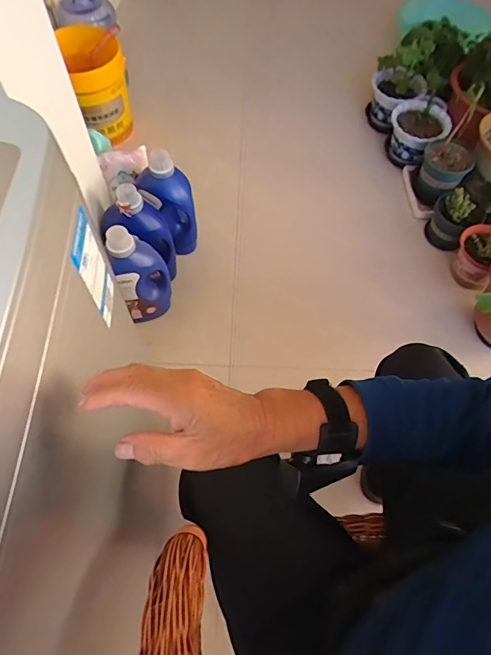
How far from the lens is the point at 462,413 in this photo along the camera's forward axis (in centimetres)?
37.3

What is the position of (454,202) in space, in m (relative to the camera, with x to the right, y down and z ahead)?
(0.606, -0.362, 1.288)

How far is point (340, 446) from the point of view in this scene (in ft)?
1.249

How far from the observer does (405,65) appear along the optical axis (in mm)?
1398

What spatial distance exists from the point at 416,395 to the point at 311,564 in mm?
243

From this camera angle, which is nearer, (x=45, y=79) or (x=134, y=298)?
(x=45, y=79)

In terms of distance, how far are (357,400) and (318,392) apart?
35 millimetres

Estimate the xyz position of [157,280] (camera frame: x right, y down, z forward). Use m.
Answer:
(-0.236, -0.127, 1.197)

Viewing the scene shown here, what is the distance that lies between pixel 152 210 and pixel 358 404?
34.39 inches

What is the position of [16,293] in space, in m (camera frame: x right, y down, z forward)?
(-0.154, -0.023, 0.298)

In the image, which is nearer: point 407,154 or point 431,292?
point 431,292

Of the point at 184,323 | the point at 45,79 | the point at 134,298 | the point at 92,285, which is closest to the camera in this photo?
the point at 92,285

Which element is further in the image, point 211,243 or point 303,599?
point 211,243

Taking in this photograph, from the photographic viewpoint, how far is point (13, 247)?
30.9 centimetres

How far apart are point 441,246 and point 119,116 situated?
1.136 metres

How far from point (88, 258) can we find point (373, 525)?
1.702 ft

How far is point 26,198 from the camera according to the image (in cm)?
33.3

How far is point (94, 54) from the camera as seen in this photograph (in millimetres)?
1442

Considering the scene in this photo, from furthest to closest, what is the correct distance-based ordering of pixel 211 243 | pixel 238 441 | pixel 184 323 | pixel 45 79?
pixel 211 243
pixel 184 323
pixel 45 79
pixel 238 441

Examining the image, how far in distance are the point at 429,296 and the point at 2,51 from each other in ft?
3.821

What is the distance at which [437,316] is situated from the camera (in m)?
1.251

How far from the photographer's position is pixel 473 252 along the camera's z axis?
123.8 cm

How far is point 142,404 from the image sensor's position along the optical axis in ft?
1.085
